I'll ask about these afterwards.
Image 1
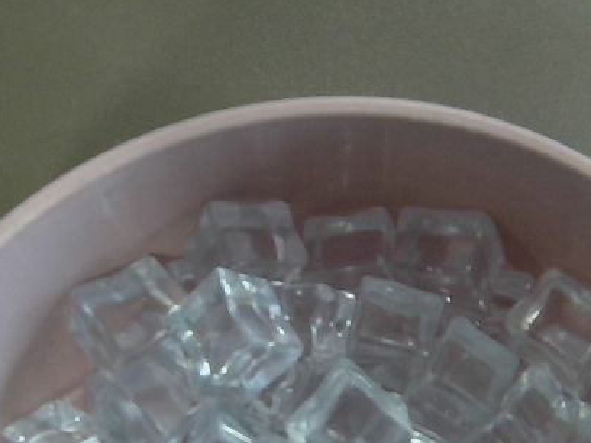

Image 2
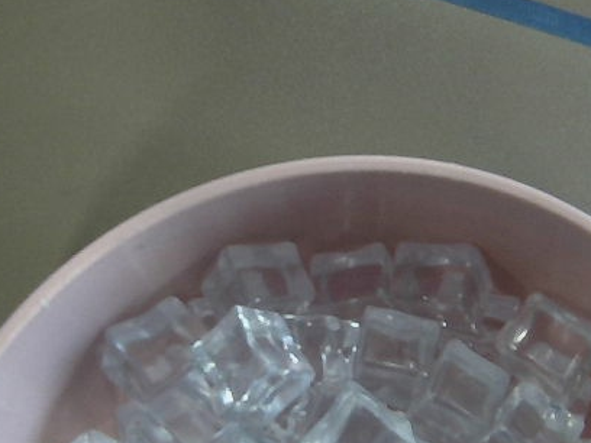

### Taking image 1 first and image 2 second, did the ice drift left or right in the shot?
right

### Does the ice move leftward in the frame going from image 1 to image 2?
no

